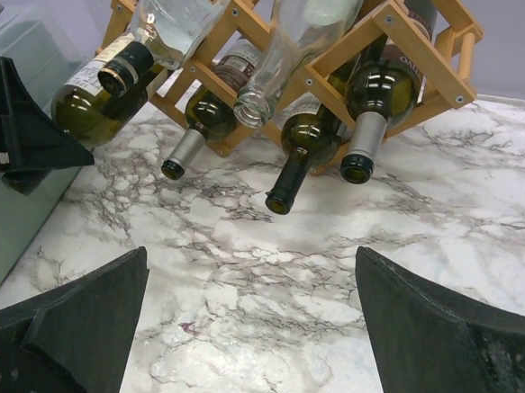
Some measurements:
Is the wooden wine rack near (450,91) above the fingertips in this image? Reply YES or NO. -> YES
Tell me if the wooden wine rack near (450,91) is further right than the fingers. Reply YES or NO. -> YES
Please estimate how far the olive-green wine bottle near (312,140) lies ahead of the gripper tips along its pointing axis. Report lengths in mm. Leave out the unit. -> 249
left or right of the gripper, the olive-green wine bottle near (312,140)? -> right
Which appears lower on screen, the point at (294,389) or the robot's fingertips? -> the point at (294,389)
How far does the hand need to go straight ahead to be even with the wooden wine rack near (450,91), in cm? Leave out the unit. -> 21.6
